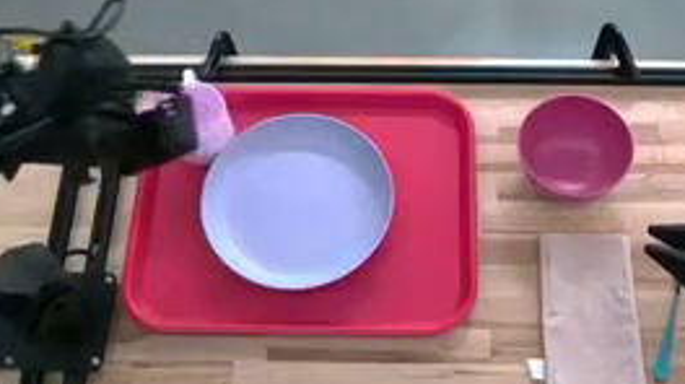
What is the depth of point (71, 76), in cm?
71.6
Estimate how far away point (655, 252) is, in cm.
88.5
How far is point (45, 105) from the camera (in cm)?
71.8
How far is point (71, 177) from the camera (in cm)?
87.9
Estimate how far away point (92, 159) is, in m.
0.790
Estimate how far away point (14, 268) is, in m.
0.889
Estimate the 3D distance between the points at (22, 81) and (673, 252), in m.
0.656
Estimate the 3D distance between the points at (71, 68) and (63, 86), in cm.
1.9
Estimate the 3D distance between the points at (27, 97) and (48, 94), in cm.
1.7
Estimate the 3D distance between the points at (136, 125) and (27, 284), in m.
0.217
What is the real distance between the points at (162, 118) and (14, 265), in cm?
25.3
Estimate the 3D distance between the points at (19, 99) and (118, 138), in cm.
11.1
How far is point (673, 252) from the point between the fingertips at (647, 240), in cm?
3.7
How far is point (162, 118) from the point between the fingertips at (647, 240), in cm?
52.5
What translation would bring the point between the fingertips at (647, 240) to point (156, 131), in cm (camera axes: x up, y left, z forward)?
11.1, 50.7, -9.4
